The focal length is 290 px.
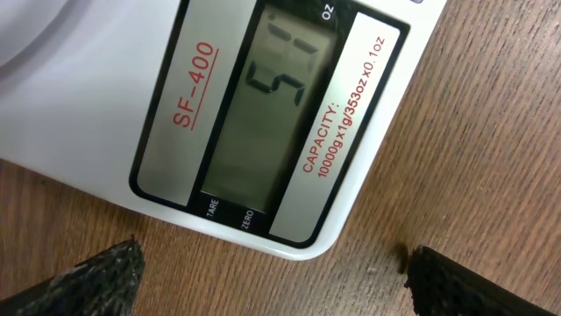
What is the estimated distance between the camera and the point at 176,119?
0.244 feet

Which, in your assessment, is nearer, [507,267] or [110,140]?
[110,140]

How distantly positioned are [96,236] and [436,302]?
119mm

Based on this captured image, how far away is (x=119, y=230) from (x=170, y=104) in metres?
0.06

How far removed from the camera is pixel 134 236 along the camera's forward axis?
0.10 m

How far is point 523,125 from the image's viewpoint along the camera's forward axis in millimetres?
89

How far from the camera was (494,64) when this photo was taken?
87 millimetres

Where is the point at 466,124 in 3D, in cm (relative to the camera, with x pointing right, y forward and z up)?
(5.9, 9.0, 1.1)

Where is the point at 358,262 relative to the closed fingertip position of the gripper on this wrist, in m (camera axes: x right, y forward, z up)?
(0.029, 0.006, -0.003)

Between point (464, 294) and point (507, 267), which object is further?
point (507, 267)

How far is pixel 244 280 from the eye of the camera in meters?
0.11

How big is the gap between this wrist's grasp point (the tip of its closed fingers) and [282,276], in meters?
0.01

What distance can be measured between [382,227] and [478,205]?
3.2cm

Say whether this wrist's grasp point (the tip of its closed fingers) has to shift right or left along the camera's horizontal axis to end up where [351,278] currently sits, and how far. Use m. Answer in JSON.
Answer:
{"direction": "right", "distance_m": 0.027}

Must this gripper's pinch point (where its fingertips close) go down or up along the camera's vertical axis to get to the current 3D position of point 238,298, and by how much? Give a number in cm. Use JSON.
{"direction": "down", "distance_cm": 1.9}

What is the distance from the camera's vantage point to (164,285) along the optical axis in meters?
0.11

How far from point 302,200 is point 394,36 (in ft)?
0.16

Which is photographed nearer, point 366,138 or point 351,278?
point 366,138

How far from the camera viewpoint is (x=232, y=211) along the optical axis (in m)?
0.08

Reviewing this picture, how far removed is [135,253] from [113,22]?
67 mm

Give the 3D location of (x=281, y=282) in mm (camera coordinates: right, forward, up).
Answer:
(0, 105, -45)

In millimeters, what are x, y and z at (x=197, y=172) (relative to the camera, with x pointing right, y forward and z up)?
(-23, 78, -4)

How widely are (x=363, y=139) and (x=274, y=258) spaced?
0.179 feet

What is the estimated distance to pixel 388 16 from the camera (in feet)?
0.24

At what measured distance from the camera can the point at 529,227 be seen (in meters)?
0.10
